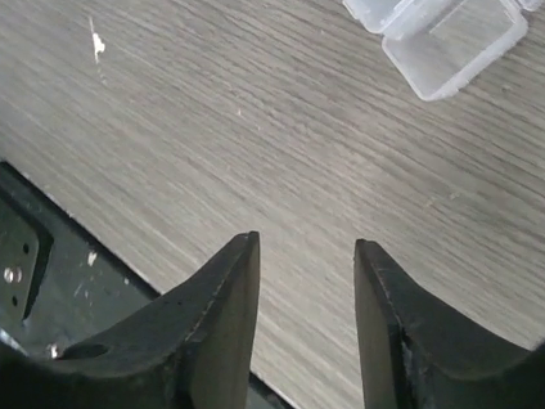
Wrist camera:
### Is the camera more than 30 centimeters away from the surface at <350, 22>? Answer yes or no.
no

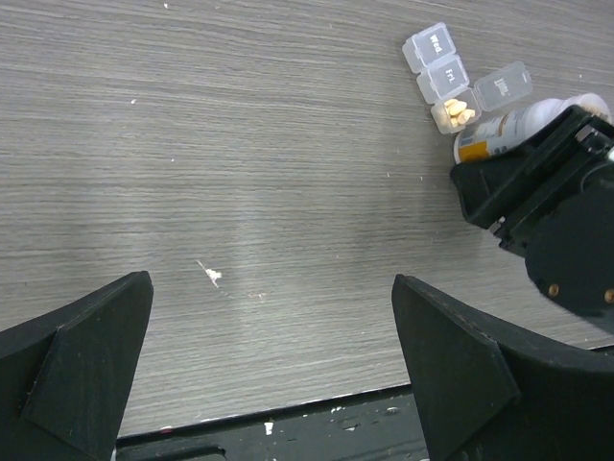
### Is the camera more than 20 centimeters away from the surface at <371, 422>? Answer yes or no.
yes

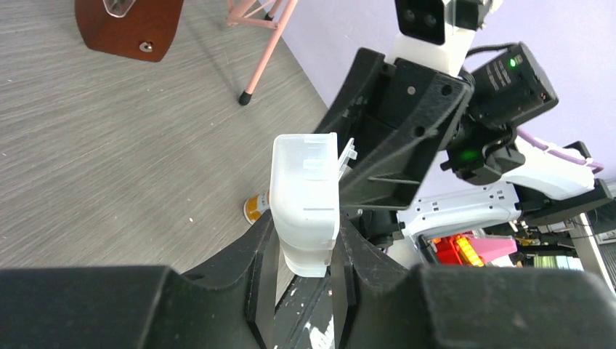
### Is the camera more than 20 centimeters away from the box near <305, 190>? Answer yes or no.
no

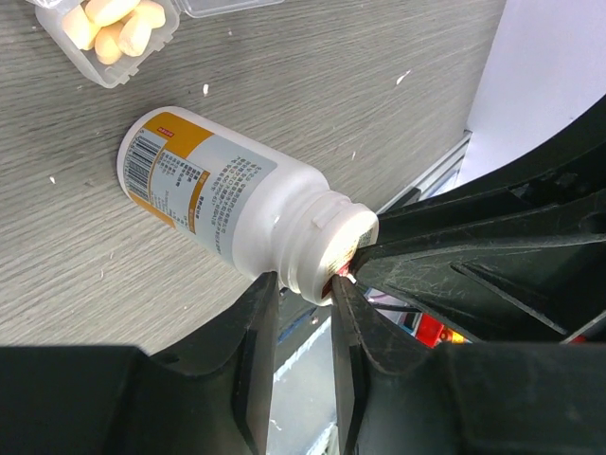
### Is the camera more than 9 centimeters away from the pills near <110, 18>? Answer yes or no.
yes

